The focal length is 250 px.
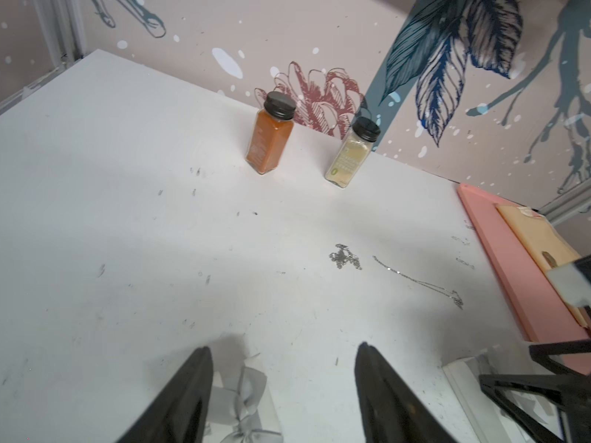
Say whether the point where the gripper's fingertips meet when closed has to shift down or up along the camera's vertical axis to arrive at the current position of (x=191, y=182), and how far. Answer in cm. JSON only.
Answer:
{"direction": "up", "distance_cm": 9.8}

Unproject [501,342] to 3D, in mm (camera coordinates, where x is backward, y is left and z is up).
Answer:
(-376, -294, -162)

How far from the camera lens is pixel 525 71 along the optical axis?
0.50 m

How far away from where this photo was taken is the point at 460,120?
0.57 metres

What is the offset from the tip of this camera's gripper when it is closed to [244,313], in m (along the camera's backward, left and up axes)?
(-0.163, 0.049, -0.041)

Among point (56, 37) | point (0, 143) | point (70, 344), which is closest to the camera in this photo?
point (70, 344)

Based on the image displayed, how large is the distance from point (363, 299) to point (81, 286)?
304 millimetres

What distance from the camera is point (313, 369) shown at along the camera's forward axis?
254 millimetres

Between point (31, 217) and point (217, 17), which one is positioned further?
point (217, 17)

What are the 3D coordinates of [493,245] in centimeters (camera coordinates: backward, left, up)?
(-51.6, -39.0, -4.4)

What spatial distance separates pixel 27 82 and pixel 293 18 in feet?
1.47

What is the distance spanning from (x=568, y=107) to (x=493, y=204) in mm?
225

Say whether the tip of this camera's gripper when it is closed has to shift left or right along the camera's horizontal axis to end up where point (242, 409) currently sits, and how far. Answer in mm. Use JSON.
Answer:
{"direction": "left", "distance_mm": 33}

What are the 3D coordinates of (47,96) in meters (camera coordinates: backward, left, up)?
(-0.321, 0.341, 0.162)

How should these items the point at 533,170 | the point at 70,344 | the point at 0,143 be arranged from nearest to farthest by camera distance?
the point at 70,344 → the point at 0,143 → the point at 533,170

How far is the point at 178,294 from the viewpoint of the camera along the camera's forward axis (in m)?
0.24

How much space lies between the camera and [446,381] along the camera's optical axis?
0.30 metres

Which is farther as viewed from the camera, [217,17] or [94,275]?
[217,17]

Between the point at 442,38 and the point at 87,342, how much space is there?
64.7cm

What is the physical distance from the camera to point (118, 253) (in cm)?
24.4

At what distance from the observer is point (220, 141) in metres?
0.40

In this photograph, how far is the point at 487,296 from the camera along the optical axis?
426 millimetres

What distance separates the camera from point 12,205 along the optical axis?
0.755 ft

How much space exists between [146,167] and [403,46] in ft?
1.58

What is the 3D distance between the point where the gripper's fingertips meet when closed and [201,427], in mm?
34

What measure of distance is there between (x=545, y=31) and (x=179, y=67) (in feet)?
2.18

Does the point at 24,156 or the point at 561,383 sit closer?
the point at 561,383
